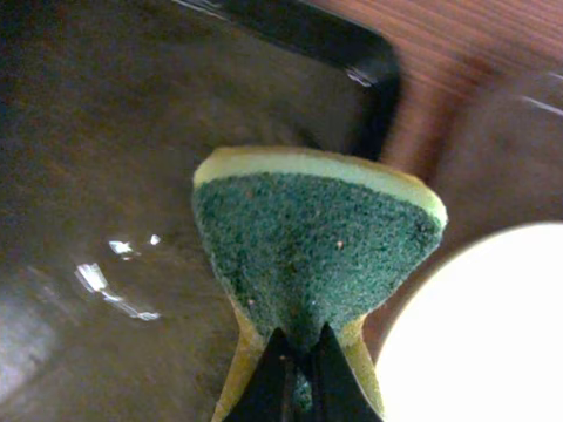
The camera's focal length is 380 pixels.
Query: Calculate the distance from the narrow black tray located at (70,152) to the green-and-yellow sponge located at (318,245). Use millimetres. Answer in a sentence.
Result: The distance separating the narrow black tray located at (70,152) and the green-and-yellow sponge located at (318,245) is roughly 150 millimetres.
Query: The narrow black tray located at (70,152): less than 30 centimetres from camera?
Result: Yes
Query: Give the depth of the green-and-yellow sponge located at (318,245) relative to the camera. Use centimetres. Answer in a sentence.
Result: The camera is separated from the green-and-yellow sponge located at (318,245) by 8.8 centimetres.
